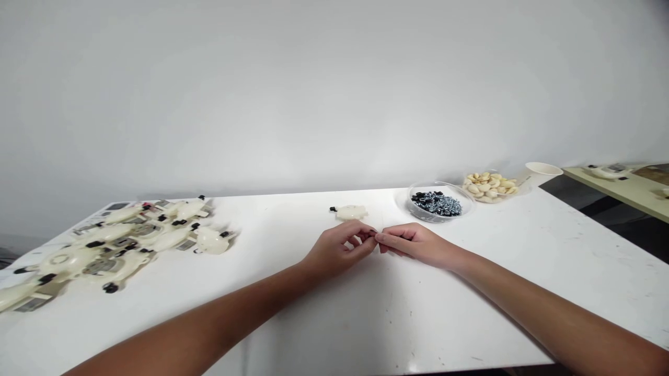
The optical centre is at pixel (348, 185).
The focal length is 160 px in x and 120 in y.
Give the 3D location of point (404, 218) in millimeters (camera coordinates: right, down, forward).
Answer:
(129, 100, 378)

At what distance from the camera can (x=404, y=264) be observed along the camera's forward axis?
288 millimetres

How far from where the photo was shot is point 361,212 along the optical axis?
347mm

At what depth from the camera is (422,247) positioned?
0.794ft

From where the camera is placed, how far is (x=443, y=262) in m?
0.237

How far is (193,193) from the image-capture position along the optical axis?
531mm

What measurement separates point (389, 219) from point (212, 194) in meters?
0.551

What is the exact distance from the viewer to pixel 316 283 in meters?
0.245

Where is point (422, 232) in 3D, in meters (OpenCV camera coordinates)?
(0.119, 0.099, 0.264)

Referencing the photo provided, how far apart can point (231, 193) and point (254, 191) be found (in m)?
0.074

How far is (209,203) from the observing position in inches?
17.34

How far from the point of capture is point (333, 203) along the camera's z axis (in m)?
0.430

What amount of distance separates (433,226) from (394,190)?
15.5 cm

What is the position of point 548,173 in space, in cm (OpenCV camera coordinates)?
(48.9, -4.2, 40.1)

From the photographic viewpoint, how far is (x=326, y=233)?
26.4 cm
